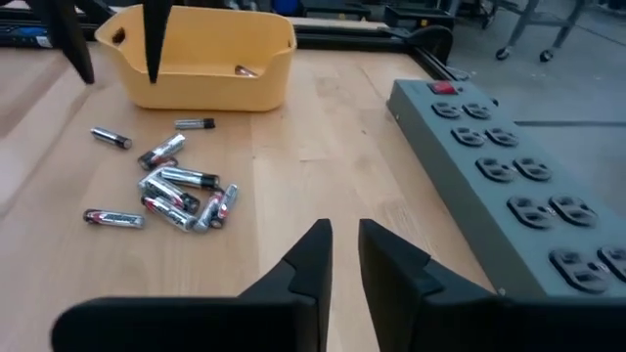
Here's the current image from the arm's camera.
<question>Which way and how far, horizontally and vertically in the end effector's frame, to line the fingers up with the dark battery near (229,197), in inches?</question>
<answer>left by 3.3 in, down by 2.1 in</answer>
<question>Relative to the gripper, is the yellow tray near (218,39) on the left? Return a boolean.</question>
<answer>true</answer>
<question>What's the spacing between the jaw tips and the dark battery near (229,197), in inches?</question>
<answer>6.9 in</answer>
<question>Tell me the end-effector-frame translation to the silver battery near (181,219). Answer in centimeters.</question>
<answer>left by 11.3 cm, down by 5.8 cm, forward by 11.8 cm</answer>
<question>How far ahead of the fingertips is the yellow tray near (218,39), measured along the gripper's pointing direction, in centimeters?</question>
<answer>37.0 cm</answer>
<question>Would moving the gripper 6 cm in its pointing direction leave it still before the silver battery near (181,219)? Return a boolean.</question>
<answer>true</answer>
